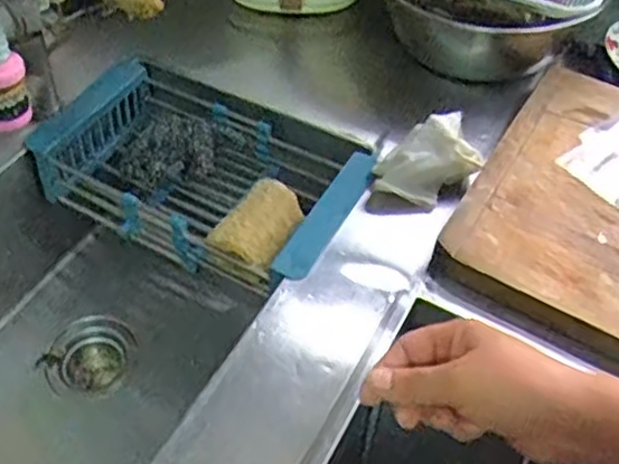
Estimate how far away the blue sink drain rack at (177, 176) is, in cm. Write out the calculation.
Edges: (48, 118), (334, 233)
Real size ≈ 37.2 cm
Size in the image = √((334 − 48)² + (233 − 118)²) = 308 px
Focal length ≈ 730 px
Depth = focal length × real size ÷ size in the image = 730 × 37.2 ÷ 308 = 88.2 cm
